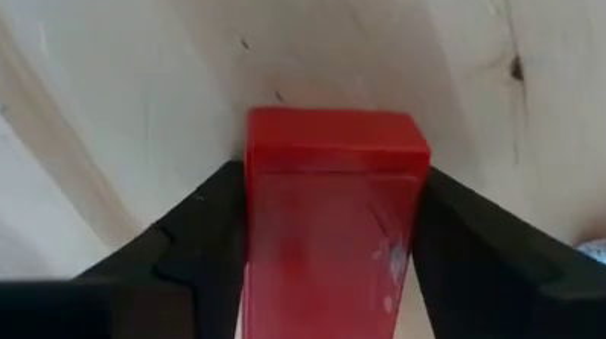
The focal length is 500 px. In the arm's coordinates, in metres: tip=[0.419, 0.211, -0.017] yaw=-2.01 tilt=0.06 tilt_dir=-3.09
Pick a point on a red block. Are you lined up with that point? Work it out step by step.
Red block: pixel (334, 225)
Spot straight below the gripper: (329, 185)
Offset right in the picture ≈ -0.002 m
Offset up in the picture ≈ 0.007 m (measured parallel to the ground, though from here the point appears below the landing spot)
Picture right, in the arm's axes = (cos(yaw), sin(yaw)) = (cos(-2.01), sin(-2.01)) = (-0.425, -0.905)
Picture up, in the arm's axes = (-sin(yaw), cos(yaw)) = (0.905, -0.425)
Move = offset right × picture right + offset up × picture up = -0.002 × (-0.425, -0.905) + 0.007 × (0.905, -0.425) = (0.007, -0.001) m
Goal = tip + move = (0.419, 0.211) + (0.007, -0.001) = (0.426, 0.210) m
Length of the move = √(0.007² + (-0.001)²) = 0.007 m
Lined up (within 0.02 m)? 0.007 < 0.02, so yes
